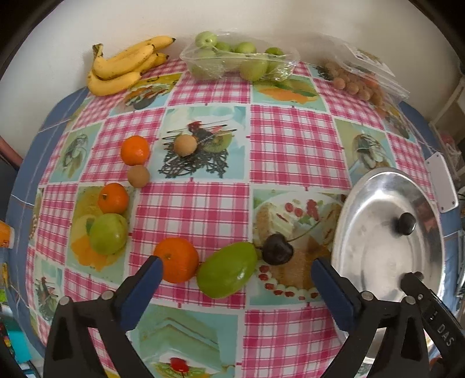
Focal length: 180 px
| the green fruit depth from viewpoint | 13 centimetres |
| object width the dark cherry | 3 centimetres |
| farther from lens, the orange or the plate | The plate |
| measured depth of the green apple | 14 centimetres |
